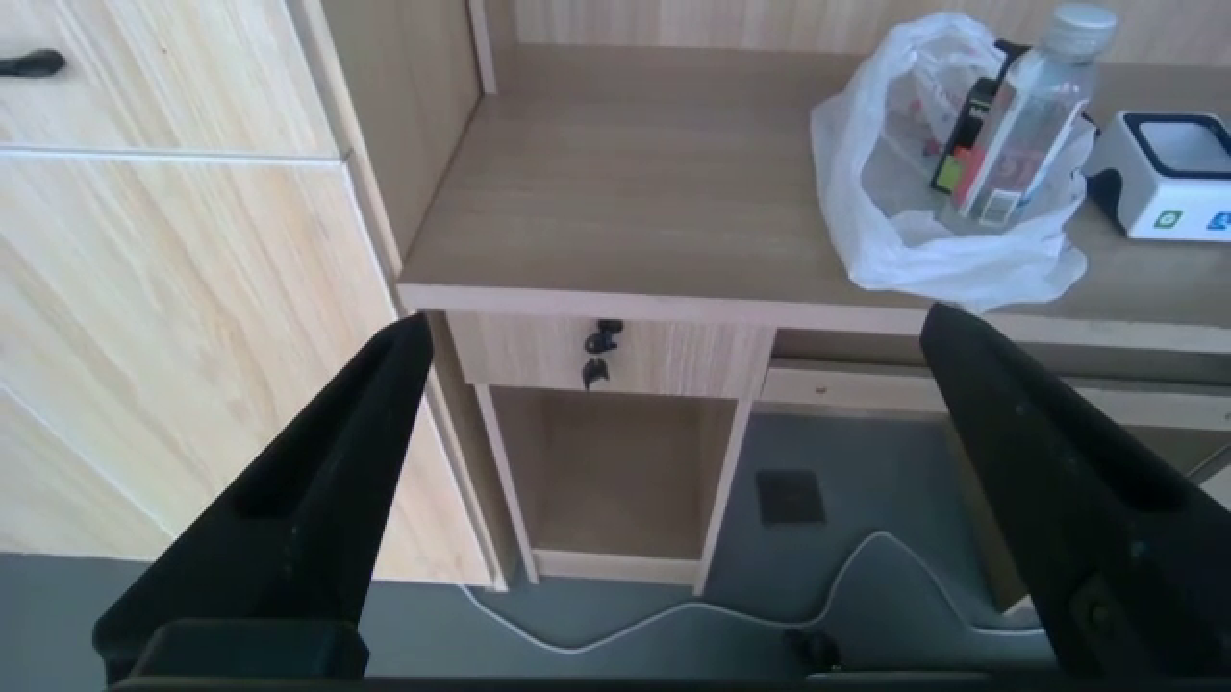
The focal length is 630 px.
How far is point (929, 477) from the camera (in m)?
1.15
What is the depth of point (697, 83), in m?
0.73
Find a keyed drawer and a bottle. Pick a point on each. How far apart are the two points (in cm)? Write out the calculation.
Keyed drawer: pixel (678, 358), depth ~ 57.2 cm
Bottle: pixel (1045, 93), depth ~ 42.5 cm
Difference in the image plane ~ 29.7 cm
Depth difference = 57.2 - 42.5 = 14.7 cm
Straight-line distance = sqrt(difference in the image plane**2 + depth difference**2) = sqrt(29.7**2 + 14.7**2) = 33.1 cm
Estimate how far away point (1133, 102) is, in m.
0.73
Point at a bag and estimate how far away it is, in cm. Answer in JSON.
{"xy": [920, 74], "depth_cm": 64.5}
